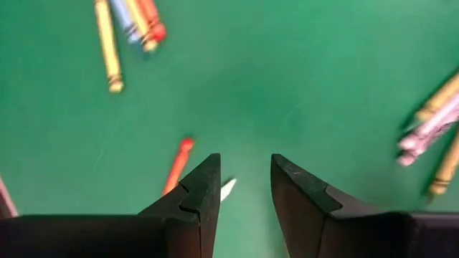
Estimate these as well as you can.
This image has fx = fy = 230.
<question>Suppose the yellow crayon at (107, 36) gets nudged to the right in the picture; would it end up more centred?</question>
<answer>yes</answer>
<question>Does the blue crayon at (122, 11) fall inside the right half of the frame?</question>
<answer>no</answer>
